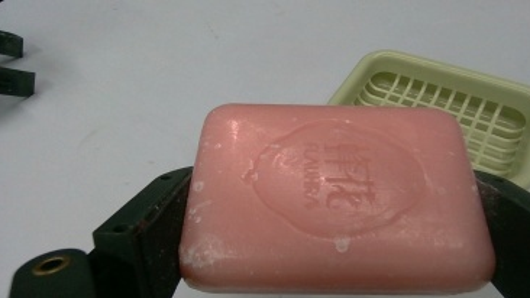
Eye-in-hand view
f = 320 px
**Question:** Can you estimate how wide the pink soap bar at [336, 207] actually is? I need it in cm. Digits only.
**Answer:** 4.9

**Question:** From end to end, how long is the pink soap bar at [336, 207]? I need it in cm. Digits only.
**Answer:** 7.2

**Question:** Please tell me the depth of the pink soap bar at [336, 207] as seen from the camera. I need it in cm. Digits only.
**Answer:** 7.4

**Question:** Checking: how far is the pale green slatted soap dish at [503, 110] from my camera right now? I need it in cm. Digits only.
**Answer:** 20.1

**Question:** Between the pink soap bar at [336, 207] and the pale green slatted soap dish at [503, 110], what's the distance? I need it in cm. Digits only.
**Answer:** 18.3

